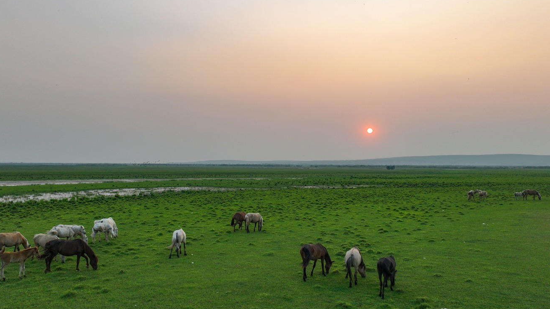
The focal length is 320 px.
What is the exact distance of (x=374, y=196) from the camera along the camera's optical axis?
4901cm

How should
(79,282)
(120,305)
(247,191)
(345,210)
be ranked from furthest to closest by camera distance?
(247,191)
(345,210)
(79,282)
(120,305)

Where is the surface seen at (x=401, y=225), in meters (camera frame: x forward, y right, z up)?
(26.15, 10.00, -5.71)

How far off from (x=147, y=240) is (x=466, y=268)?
17.7 meters

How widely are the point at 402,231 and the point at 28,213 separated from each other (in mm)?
33675

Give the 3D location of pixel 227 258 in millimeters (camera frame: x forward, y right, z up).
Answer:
(16393, -2489, -5445)

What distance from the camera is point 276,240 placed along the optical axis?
20651 millimetres

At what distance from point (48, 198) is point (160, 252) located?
35.4 meters

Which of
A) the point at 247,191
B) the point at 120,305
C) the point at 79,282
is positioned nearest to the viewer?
the point at 120,305

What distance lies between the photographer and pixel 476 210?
3452cm

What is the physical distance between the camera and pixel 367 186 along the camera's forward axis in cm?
7147

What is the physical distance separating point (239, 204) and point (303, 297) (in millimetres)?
28349

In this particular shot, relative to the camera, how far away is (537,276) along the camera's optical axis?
1408 centimetres

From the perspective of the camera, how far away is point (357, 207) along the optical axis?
37154mm

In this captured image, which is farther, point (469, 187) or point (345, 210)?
point (469, 187)

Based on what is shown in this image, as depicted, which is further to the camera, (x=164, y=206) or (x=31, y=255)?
(x=164, y=206)

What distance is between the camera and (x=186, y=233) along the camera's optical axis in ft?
73.2

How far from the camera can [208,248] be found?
18362mm

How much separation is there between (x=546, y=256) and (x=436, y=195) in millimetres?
34760

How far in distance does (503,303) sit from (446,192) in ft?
158

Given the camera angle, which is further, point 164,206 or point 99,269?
point 164,206

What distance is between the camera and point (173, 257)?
16508 mm

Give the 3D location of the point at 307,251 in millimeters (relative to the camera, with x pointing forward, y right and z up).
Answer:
(13339, 1324, -4059)
